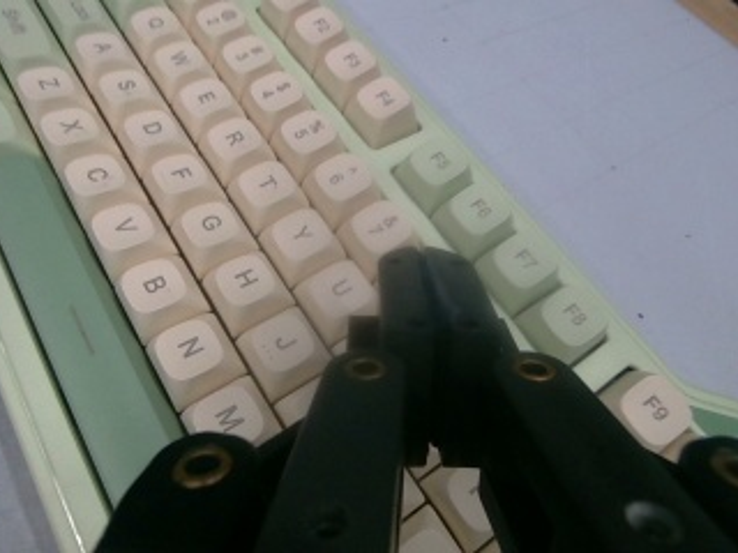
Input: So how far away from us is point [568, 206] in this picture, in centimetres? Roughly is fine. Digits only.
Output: 20
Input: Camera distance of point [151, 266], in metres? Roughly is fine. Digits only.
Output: 0.12
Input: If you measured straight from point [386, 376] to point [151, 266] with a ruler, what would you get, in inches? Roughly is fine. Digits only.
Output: 3
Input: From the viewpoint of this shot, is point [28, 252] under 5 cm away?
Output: nope
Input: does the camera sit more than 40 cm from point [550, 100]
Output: nope
